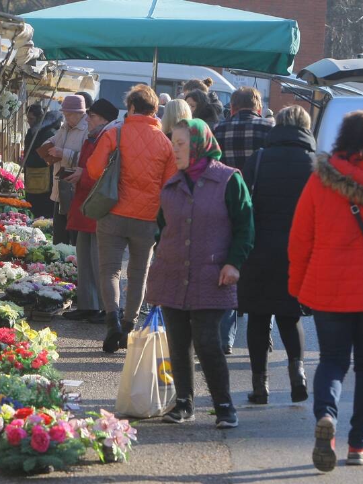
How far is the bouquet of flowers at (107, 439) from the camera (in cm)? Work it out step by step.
Opposite edges: (73, 430), (136, 430)
True span ≈ 31.5 cm
Span in the image = 136 − 73 = 63 px
Focal length ≈ 1990 px
Distance = focal length × true span / span in the image = 1990 × 31.5 / 63 = 995.0 cm
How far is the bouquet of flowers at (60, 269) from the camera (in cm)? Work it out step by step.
Opposite edges: (46, 270), (77, 270)
True span ≈ 32.5 cm
Span in the image = 77 − 46 = 31 px
Distance = focal length × true span / span in the image = 1990 × 32.5 / 31 = 2086.3 cm
